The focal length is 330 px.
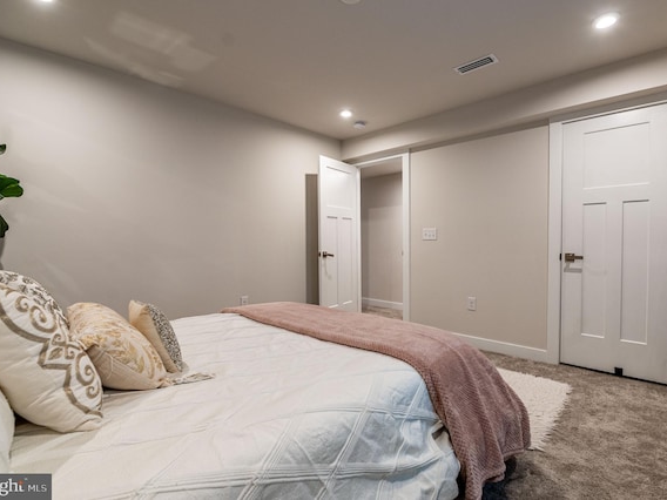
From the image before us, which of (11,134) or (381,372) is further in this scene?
(11,134)

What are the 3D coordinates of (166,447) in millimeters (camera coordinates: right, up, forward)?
(-403, -478, 818)

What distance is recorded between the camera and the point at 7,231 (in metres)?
2.31

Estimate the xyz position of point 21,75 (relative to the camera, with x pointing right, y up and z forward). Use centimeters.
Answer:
(-214, 120, 237)

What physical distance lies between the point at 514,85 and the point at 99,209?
364 centimetres

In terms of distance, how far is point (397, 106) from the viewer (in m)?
3.37

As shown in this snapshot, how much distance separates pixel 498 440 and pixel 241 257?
9.25ft

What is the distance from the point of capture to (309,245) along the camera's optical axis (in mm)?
4180

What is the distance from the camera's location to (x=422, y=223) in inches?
151

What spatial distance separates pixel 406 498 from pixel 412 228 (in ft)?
10.3

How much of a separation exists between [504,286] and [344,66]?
98.9 inches

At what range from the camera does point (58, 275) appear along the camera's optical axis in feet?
8.20

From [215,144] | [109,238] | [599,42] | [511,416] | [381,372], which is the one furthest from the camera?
[215,144]

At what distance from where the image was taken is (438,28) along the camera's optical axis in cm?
213

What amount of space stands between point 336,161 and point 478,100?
171 cm

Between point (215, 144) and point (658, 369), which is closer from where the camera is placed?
point (658, 369)

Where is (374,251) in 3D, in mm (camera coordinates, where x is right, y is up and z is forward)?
(726, -27, 5815)

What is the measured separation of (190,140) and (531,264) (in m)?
3.41

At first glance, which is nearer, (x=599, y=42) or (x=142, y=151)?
(x=599, y=42)

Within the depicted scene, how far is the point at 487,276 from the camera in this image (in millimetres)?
3338

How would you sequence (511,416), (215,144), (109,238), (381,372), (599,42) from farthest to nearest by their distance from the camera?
(215,144)
(109,238)
(599,42)
(511,416)
(381,372)

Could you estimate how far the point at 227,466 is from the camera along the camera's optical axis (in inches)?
30.4

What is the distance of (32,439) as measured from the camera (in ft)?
2.83
